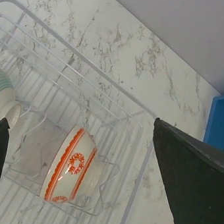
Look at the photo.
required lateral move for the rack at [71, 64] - left
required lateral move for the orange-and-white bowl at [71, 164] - left
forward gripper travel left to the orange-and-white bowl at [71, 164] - 5.4 cm
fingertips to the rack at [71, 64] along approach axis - 28.1 cm
